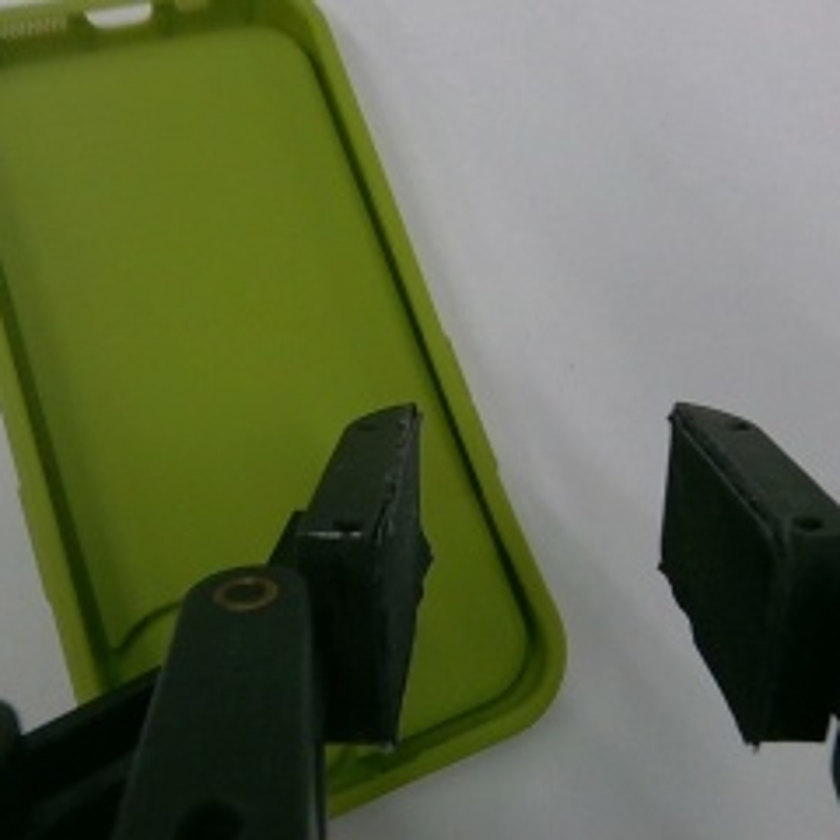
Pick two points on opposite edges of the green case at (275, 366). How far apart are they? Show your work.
Physical size ≈ 7.6 cm
Endpoints: (19, 467), (430, 306)
Size in pixels = √((430 - 19)² + (467 - 306)²) = 441 px
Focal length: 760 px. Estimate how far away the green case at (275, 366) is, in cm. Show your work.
Depth = focal length · physical size / size in pixels = 760 · 7.6 / 441 = 13.1 cm
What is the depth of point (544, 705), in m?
0.132
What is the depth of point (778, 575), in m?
0.070
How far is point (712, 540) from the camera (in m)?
0.085
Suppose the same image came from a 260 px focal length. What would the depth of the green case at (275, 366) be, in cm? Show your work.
Depth = focal length · physical size / size in pixels = 260 · 7.6 / 441 = 4.5 cm
